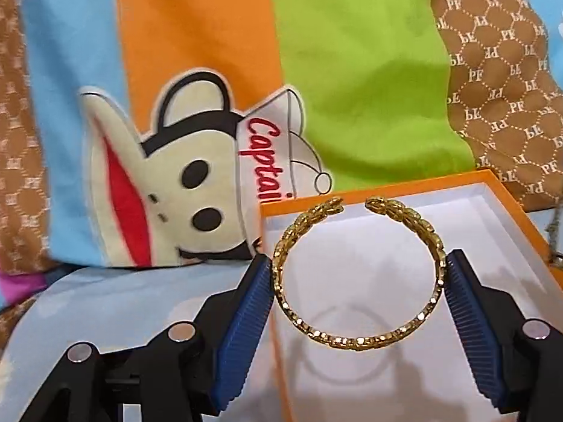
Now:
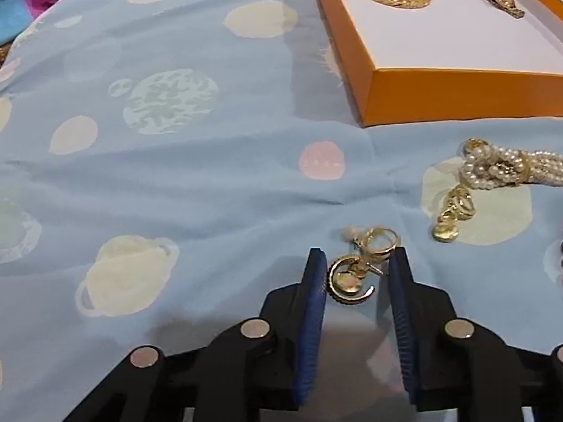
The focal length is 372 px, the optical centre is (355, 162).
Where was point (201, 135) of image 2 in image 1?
out of view
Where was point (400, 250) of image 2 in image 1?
out of view
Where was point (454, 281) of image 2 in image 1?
out of view
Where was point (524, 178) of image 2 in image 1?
out of view
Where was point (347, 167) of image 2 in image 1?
out of view
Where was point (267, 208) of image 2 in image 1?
out of view
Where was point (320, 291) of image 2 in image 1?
on the gripper
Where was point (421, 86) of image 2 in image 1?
out of view
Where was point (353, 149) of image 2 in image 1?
out of view
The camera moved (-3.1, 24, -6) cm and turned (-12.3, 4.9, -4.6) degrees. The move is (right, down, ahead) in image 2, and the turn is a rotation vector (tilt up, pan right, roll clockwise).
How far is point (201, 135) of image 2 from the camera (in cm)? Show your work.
In image 1: out of view, so can't triangulate
Depth by eye ≈ 15.8 cm
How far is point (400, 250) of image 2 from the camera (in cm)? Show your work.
In image 1: out of view, so can't triangulate
Depth by eye ≈ 12.2 cm
